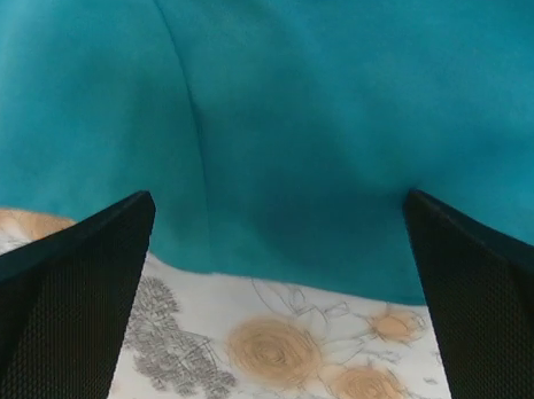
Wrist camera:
Tell me the distance from the viewpoint to the teal cloth at (275, 46).
A: 133 millimeters B: 609 millimeters C: 62 millimeters D: 284 millimeters
A
